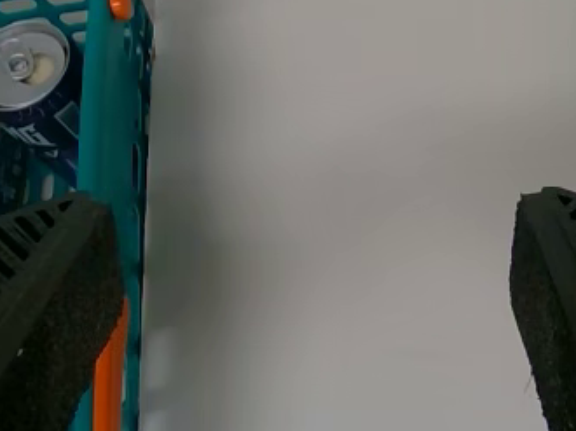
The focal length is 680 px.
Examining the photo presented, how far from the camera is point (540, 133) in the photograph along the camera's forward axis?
303 mm

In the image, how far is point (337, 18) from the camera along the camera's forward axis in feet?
1.139

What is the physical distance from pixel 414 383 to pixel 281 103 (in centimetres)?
14.6

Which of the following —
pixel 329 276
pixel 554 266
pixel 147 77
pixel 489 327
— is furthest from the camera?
pixel 147 77

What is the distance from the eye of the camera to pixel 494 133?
0.308 meters

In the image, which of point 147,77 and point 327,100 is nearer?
point 327,100

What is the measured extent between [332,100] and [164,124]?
0.085 m

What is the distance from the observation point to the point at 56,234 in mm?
109

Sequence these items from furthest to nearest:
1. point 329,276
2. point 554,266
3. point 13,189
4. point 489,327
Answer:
point 13,189 → point 329,276 → point 489,327 → point 554,266

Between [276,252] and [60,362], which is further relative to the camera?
[276,252]

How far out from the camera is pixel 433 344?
0.282 metres

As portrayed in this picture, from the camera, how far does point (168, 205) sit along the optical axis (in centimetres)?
32.8

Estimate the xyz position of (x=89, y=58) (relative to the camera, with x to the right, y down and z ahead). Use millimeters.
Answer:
(-81, -65, 285)

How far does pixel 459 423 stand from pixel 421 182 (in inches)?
4.08

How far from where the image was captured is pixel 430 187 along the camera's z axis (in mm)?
305

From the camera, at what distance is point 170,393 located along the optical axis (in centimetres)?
29.7

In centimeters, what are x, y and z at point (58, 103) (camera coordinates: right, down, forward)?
(-11.6, -5.7, 35.5)

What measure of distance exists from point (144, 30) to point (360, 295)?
17.6 centimetres

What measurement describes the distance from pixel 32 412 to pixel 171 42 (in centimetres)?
29.5

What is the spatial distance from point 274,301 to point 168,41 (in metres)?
0.154

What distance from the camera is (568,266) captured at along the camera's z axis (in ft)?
0.318

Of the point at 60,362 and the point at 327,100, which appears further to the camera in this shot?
the point at 327,100

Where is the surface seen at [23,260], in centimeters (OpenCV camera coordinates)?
(-3.8, 0.6, 10.4)
